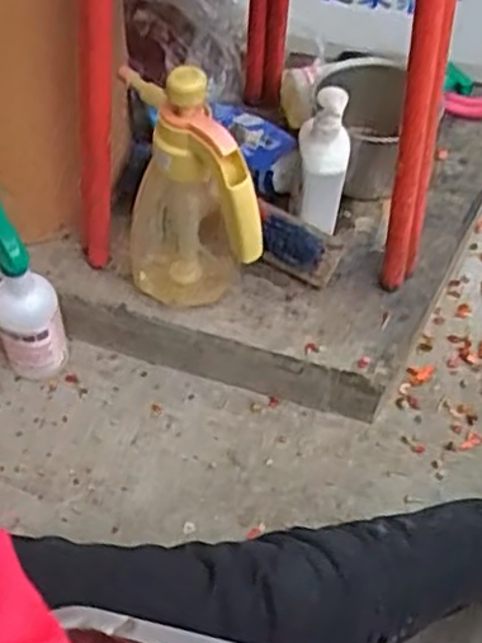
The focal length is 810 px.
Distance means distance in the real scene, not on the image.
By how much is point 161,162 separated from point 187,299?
7.10 inches

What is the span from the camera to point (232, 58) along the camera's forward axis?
1.06 metres

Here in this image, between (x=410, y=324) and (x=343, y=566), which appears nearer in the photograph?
(x=343, y=566)

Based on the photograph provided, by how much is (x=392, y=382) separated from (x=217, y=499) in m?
0.23

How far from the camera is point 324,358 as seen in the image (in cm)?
90.8

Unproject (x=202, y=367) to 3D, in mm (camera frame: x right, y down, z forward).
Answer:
(-46, 55, 957)

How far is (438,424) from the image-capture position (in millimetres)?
961

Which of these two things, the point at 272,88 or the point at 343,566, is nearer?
the point at 343,566

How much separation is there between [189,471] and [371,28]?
0.65m

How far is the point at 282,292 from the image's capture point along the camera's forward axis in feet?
3.22

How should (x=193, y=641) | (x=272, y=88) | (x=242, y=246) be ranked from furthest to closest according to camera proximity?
1. (x=272, y=88)
2. (x=242, y=246)
3. (x=193, y=641)

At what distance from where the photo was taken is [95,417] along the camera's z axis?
3.100 ft

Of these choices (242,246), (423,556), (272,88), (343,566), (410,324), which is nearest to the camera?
(343,566)

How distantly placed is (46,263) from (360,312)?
37.9 centimetres

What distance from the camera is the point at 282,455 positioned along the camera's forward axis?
924 mm

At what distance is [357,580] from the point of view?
60.0 cm

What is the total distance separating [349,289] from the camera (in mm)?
959

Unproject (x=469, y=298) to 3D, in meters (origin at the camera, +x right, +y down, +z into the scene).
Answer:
(0.296, -0.027, 1.095)

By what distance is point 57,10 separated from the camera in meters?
0.76

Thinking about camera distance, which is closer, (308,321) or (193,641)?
(193,641)

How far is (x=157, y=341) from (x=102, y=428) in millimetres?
121

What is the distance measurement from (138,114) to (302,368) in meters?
0.35

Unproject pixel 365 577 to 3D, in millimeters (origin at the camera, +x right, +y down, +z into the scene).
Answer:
(96, 197, 614)
